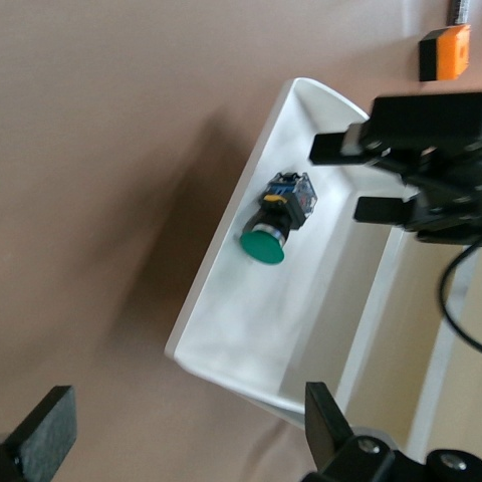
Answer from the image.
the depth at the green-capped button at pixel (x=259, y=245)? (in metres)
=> 0.313 m
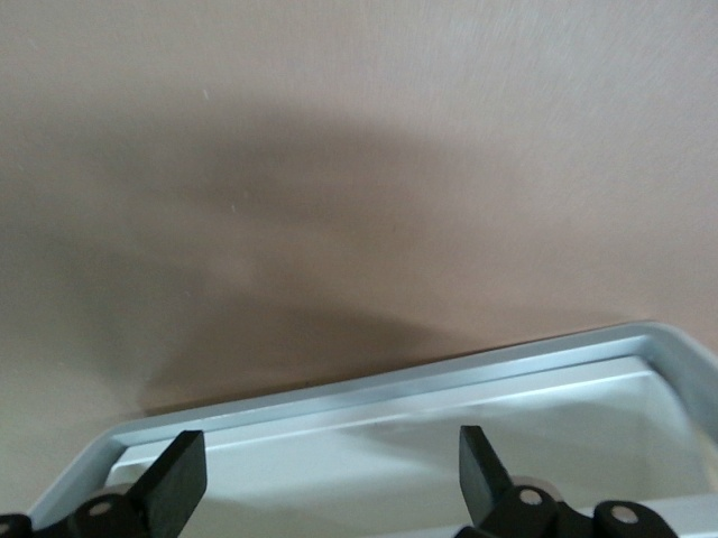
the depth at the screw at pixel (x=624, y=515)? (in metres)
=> 0.094 m
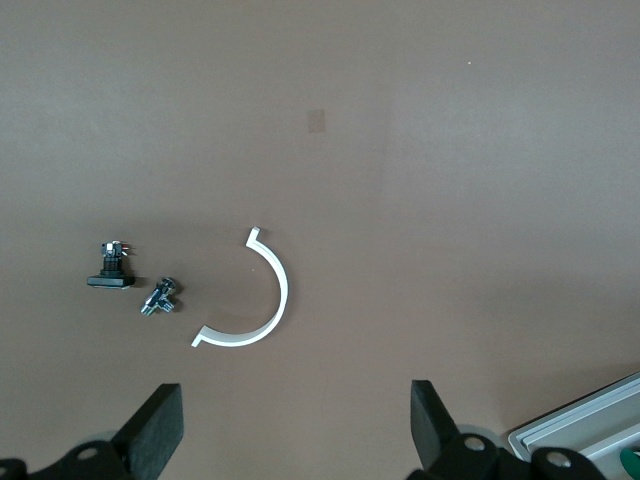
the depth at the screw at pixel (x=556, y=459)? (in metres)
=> 0.094 m
